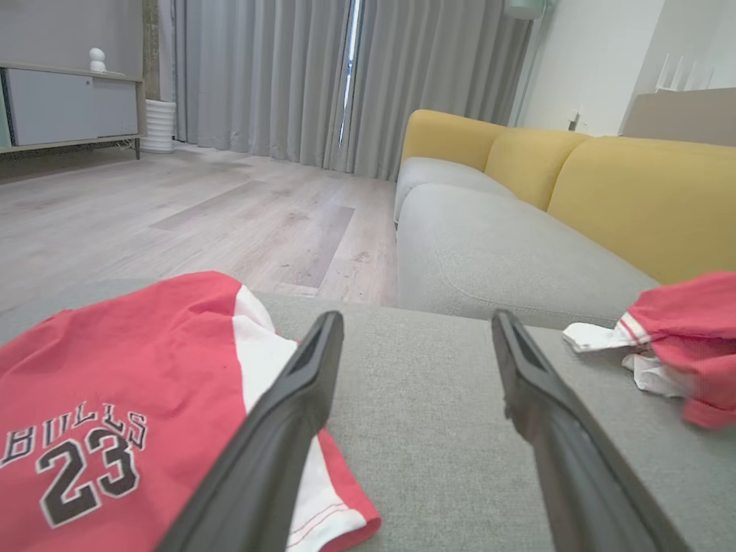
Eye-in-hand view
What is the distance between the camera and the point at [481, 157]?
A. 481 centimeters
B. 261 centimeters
B
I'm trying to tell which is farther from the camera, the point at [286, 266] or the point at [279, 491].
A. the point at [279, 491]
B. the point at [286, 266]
B
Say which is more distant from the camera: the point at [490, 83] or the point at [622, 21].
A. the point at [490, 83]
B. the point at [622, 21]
A
